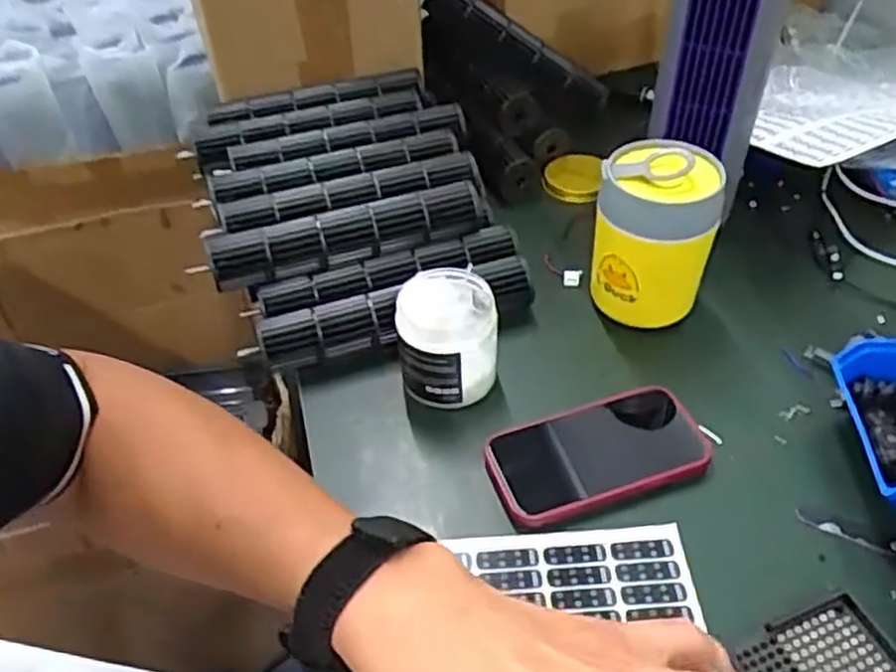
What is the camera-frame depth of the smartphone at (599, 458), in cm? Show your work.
Edge pixels: (494, 492), (697, 424)
Actual size parallel to the image plane ≈ 15.3 cm
Size in the image = sqrt((697 - 494)^2 + (492 - 424)^2) = 214 px
Focal length ≈ 760 px
Depth = focal length * actual size / size in the image = 760 * 15.3 / 214 = 54.3 cm
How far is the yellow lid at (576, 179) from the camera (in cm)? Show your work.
Edge pixels: (542, 178), (601, 178)
Actual size parallel to the image plane ≈ 6.2 cm
Size in the image = 601 - 542 = 59 px
Depth = focal length * actual size / size in the image = 760 * 6.2 / 59 = 79.9 cm
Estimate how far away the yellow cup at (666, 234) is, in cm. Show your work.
Edge pixels: (669, 139), (642, 329)
Actual size parallel to the image plane ≈ 15.7 cm
Size in the image = sqrt((669 - 642)^2 + (329 - 139)^2) = 192 px
Depth = focal length * actual size / size in the image = 760 * 15.7 / 192 = 62.1 cm
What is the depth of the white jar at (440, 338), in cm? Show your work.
Edge pixels: (446, 267), (446, 409)
Actual size parallel to the image plane ≈ 10.9 cm
Size in the image = 409 - 267 = 142 px
Depth = focal length * actual size / size in the image = 760 * 10.9 / 142 = 58.3 cm
